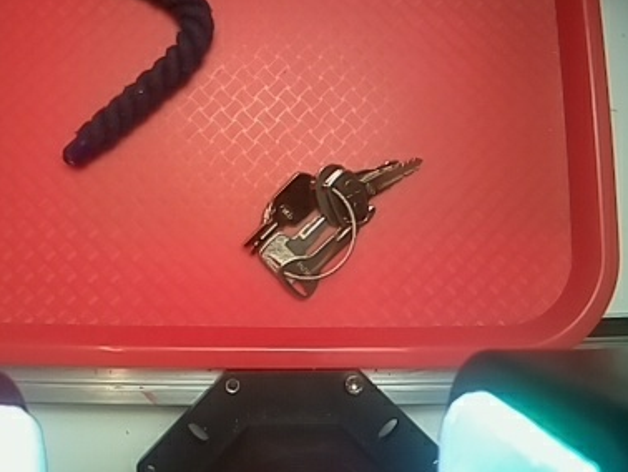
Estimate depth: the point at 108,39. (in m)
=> 0.286 m
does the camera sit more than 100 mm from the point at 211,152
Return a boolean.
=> true
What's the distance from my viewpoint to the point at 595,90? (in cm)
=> 31.0 cm
